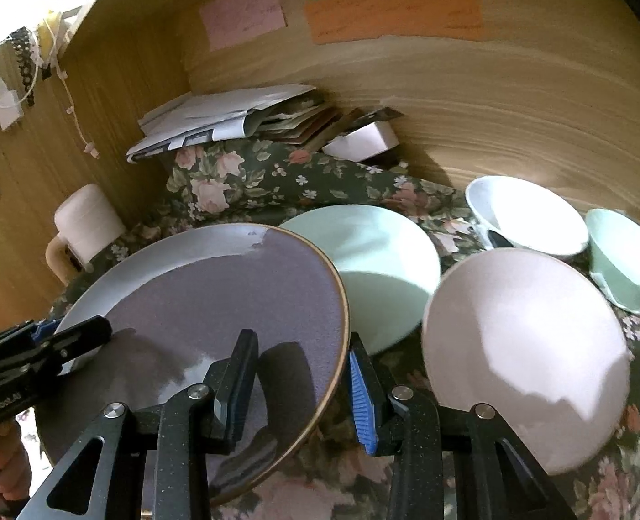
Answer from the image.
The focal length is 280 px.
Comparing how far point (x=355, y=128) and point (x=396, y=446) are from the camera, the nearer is point (x=396, y=446).
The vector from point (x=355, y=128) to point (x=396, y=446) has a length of 29 centimetres.
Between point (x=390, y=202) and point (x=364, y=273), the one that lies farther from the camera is point (x=390, y=202).
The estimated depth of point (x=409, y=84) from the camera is 27 centimetres.
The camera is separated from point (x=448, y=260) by 25 centimetres.
